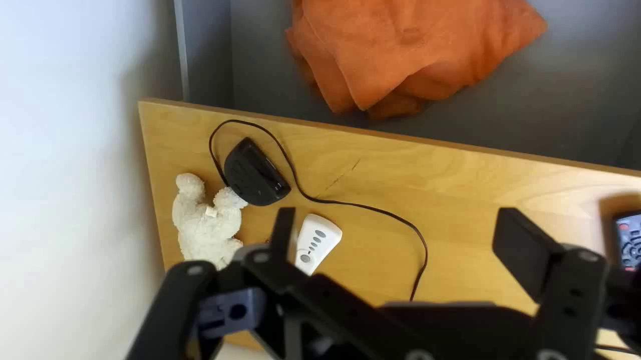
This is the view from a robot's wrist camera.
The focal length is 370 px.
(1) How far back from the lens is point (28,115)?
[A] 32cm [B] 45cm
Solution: B
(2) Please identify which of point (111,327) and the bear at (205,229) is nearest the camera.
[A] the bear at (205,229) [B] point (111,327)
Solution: A
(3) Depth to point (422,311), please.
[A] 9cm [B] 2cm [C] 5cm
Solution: A
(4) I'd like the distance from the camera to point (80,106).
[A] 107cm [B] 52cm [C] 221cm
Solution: B
